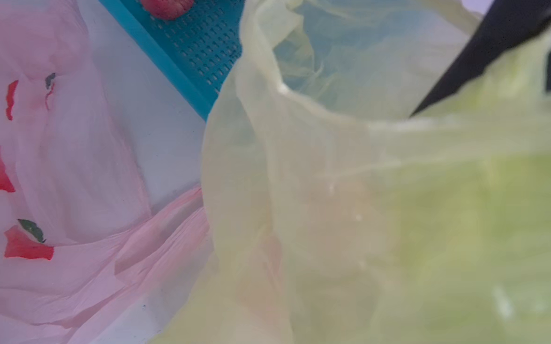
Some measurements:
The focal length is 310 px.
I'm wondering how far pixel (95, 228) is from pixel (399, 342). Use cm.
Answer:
34.2 cm.
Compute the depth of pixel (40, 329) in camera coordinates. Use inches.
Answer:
12.6 in.
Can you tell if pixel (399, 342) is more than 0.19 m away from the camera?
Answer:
Nope.
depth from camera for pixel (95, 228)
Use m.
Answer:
0.346 m.
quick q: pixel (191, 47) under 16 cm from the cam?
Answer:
Nope.
